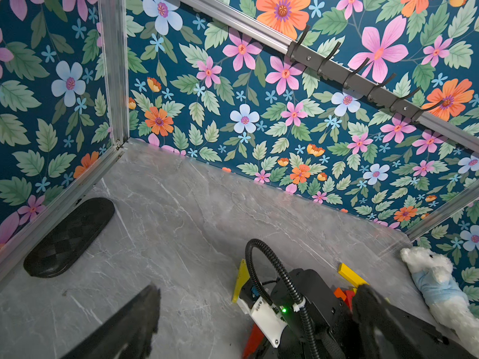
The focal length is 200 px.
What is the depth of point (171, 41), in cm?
48.8
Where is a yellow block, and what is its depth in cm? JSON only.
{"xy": [348, 273], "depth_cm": 58.2}
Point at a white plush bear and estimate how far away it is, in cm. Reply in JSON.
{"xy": [430, 266], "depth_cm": 62.0}
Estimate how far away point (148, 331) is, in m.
0.08
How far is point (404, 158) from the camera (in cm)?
65.7
